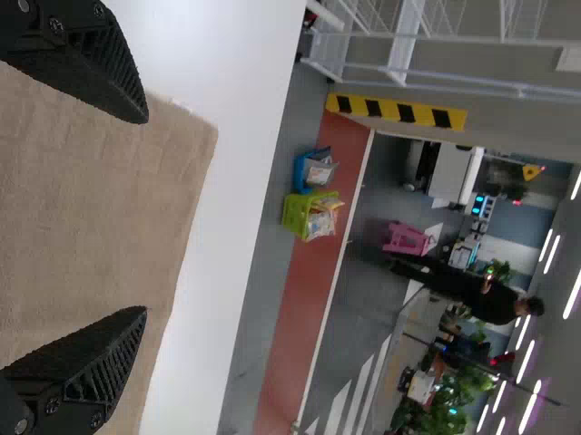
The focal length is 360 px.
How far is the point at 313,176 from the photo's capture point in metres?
2.091

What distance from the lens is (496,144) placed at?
6.872ft

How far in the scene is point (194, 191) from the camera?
396mm

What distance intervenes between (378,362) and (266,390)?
13.090 ft

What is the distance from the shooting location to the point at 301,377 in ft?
10.393

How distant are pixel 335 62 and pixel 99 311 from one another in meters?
1.680

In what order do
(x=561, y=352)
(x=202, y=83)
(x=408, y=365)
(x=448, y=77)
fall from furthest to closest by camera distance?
(x=408, y=365), (x=561, y=352), (x=448, y=77), (x=202, y=83)

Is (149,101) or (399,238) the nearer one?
(149,101)

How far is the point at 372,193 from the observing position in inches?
132.60

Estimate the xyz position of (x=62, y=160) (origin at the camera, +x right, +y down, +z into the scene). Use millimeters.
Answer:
(-177, -42, 275)

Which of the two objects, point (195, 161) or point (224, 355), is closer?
point (195, 161)

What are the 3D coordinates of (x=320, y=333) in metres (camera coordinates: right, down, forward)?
(0.274, 1.094, 3.240)

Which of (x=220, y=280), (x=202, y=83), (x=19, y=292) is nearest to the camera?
(x=19, y=292)

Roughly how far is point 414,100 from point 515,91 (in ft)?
1.516

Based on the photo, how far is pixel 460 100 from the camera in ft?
5.812

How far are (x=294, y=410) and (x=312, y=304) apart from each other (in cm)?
114.0

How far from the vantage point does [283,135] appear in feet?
6.263

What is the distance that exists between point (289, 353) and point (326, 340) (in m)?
0.755

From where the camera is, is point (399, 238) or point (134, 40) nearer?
point (134, 40)

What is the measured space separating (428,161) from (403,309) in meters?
3.539

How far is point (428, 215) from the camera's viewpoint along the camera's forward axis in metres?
6.011

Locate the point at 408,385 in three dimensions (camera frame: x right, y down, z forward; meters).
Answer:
(2.813, 4.067, 8.366)

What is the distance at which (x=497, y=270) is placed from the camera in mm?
9331
